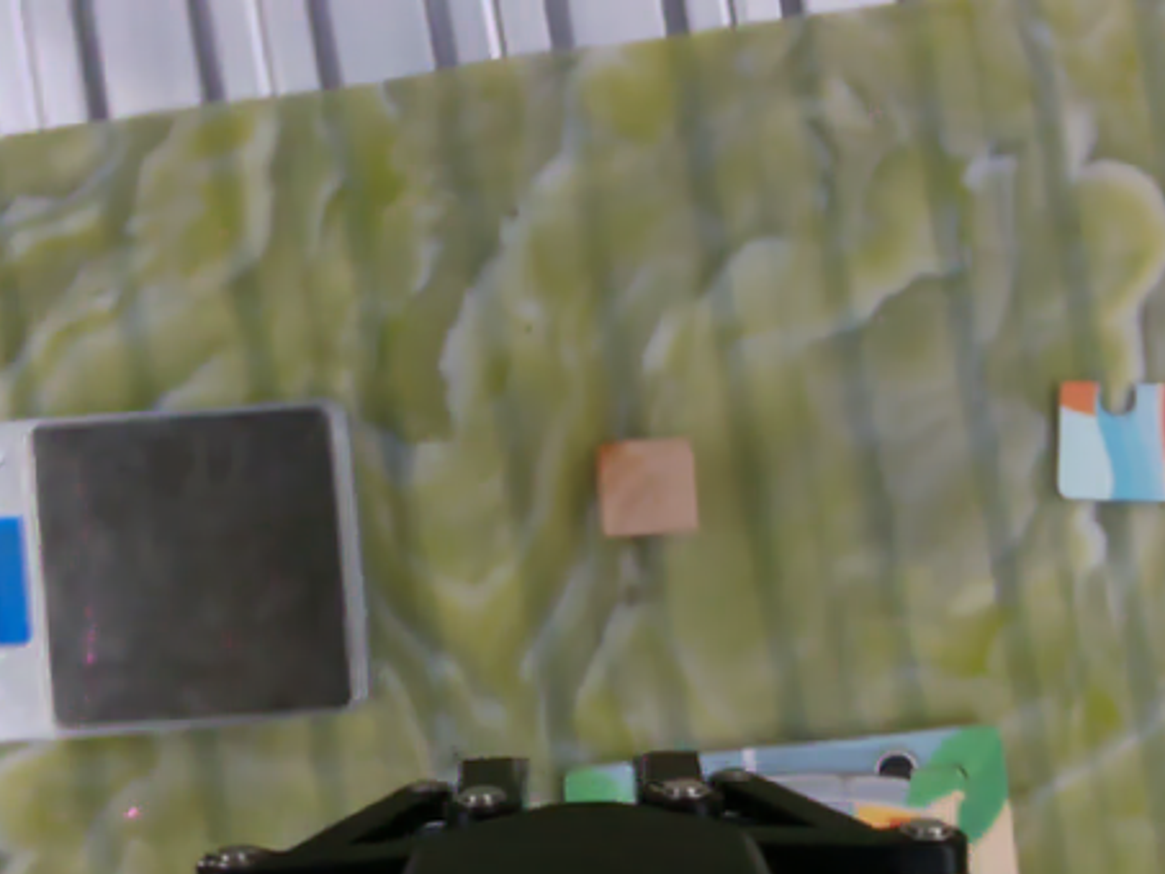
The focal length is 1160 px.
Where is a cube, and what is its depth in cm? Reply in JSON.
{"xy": [646, 466], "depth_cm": 38.9}
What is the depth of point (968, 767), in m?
0.389
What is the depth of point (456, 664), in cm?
39.1
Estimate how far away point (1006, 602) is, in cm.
39.3
